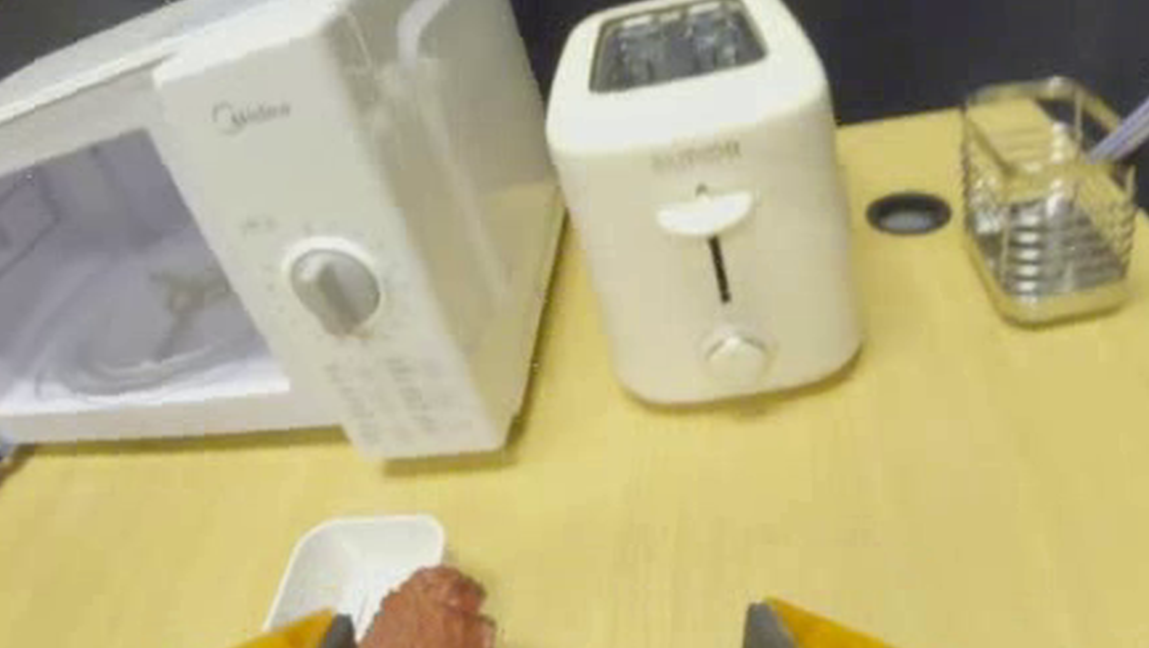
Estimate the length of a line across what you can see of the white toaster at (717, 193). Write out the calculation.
Actual size: about 12.1 cm
Edge pixels: (570, 223), (836, 169)
Apparent size = sqrt((836 - 570)^2 + (223 - 169)^2) = 271 px
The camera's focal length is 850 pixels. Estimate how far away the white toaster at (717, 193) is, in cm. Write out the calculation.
Depth = focal length * actual size / apparent size = 850 * 12.1 / 271 = 38.0 cm
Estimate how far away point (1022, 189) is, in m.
0.346
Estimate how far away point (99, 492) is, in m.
0.494
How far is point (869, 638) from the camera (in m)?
0.118
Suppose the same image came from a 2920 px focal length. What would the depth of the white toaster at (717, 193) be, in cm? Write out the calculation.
Depth = focal length * actual size / apparent size = 2920 * 12.1 / 271 = 130.4 cm
